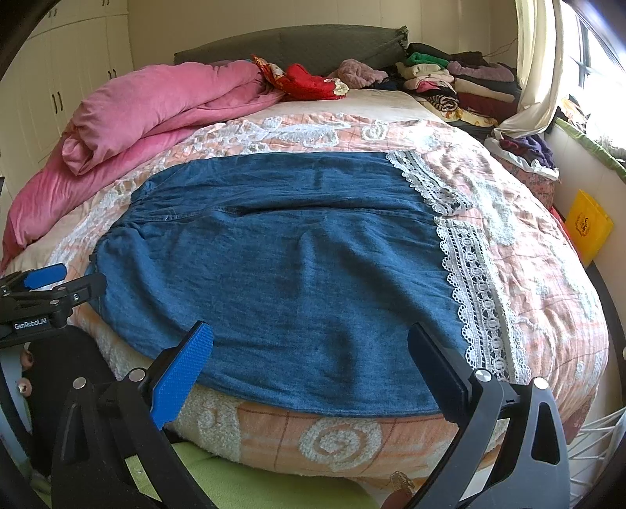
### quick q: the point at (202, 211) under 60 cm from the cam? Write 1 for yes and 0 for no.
1

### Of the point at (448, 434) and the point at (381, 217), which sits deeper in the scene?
the point at (381, 217)

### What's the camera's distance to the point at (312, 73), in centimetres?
153 cm

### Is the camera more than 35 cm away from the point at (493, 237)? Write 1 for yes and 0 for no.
0

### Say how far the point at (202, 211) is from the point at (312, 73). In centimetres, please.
193 cm

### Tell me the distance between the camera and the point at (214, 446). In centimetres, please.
16 cm

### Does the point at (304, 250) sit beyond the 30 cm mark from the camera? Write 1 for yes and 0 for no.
0

